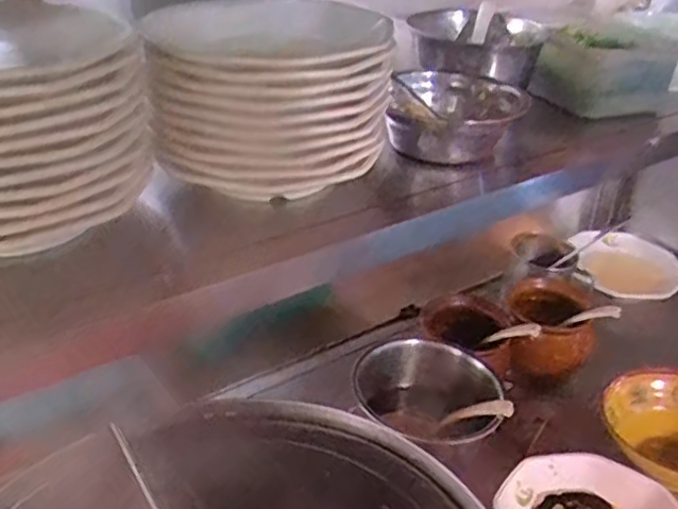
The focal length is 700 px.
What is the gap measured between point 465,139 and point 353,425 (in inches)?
11.37

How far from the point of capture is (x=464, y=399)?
0.756 metres

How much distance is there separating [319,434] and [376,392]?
0.139m

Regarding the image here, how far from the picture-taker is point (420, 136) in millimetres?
580

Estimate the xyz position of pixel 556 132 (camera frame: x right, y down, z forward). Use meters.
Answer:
(0.242, -0.136, 0.782)

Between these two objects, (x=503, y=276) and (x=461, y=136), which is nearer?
(x=461, y=136)

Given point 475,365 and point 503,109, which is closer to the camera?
point 503,109

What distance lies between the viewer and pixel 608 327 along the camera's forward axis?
100.7 cm

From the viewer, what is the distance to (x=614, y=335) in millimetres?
1010

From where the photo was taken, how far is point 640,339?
1004mm

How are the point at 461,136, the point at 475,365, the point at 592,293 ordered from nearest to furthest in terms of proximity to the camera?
the point at 461,136, the point at 475,365, the point at 592,293

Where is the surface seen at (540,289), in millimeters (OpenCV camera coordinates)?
(264, 46, 918)

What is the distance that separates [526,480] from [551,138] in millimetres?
376

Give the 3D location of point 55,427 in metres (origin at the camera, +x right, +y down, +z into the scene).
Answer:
(-0.287, 0.175, 0.714)

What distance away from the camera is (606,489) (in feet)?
2.309

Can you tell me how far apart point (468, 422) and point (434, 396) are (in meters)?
0.059

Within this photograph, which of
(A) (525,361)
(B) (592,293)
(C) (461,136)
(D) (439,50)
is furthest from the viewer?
(B) (592,293)

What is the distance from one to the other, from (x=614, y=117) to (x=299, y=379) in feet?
1.505

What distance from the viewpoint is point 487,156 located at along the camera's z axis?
23.60 inches

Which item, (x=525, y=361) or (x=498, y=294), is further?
(x=498, y=294)

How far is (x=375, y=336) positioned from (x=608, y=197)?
478 mm

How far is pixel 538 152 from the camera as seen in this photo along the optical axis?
83.5cm

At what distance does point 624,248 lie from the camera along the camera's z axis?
1118 millimetres
